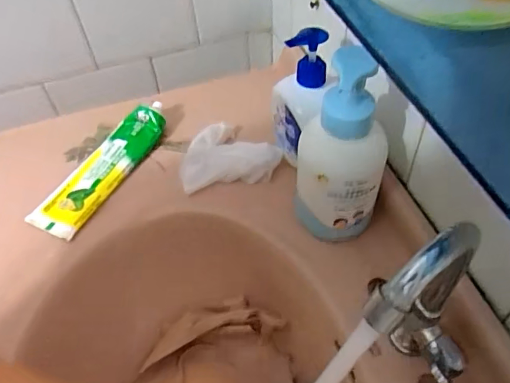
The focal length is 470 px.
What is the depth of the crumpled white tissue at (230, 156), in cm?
54.2
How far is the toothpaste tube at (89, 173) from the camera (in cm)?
53.9
